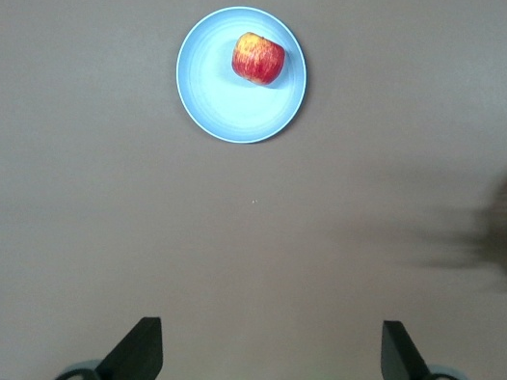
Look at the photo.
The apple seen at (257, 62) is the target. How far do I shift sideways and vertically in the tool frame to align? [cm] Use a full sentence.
The alignment correction needed for the apple seen at (257, 62) in the gripper's frame is 4.3 centimetres left and 22.3 centimetres up.
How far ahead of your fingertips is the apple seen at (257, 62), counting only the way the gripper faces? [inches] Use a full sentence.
In the gripper's forward direction, the gap from the tips to the apple seen at (257, 62) measures 14.7 inches.
